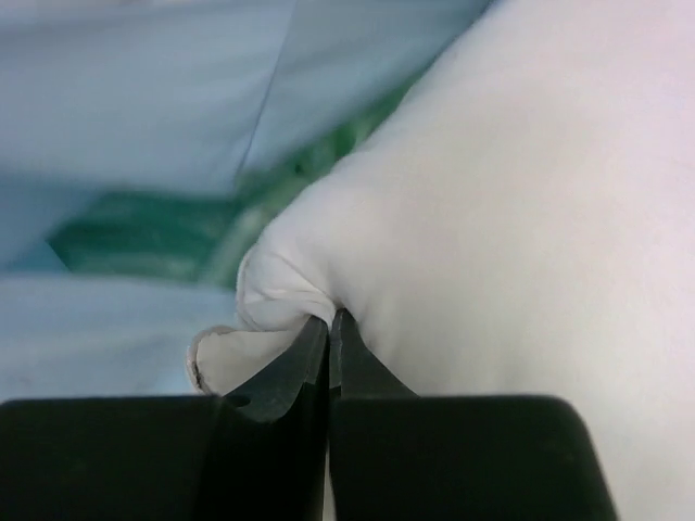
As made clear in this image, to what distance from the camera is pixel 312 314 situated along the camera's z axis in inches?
5.42

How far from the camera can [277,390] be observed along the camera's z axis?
0.263 feet

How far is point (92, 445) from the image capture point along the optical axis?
32 mm

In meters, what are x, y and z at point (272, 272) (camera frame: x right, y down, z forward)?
(-0.026, 0.003, 0.146)

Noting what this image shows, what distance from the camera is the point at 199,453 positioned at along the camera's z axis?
31mm

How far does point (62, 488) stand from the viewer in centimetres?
3.0

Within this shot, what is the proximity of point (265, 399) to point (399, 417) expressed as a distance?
0.047m

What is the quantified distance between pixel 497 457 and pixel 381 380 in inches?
2.17

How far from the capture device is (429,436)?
32 mm

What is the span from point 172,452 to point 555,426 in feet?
0.095

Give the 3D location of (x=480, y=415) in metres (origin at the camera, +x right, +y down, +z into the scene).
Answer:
(0.010, 0.012, 0.033)

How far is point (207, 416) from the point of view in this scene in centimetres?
3.3

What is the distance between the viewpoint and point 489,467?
0.100 feet
